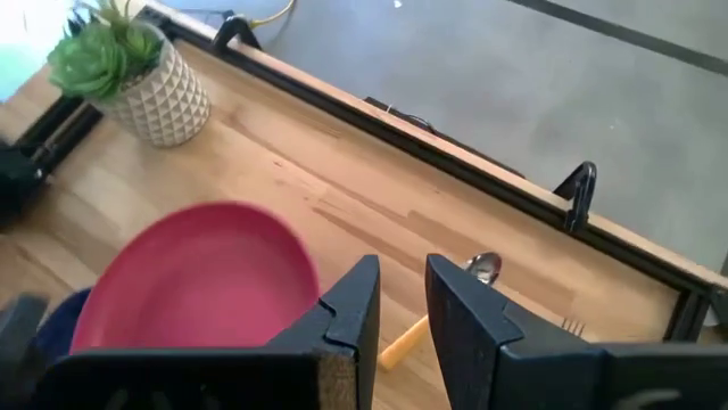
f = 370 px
(1) Does the spot at pixel (362,214) appear deeper in the image than the spot at pixel (628,37)? Reply YES or NO.
Solution: NO.
(2) Which of these two is further from the camera: the spot at pixel (561,123), the spot at pixel (204,56)?
Solution: spot at pixel (561,123)
(3) What is the direct line distance between the spot at pixel (362,214) and the spot at pixel (628,37)? Answer in centimeters. Roughly is fine. Digits only.
Solution: 171
(4) Please determine how far apart the spot at pixel (204,56) and the spot at pixel (561,123) are. Answer in centimeters. Roughly is fine. Digits only.
Solution: 133
(5) Tell me the distance between the camera and the spot at pixel (355,107). Answer in centimeters. Roughly is fine. Digits only.
Solution: 55
(6) Is the spot at pixel (484,212) nearer the camera than the spot at pixel (331,302) is? Reply YES or NO.
Solution: NO.
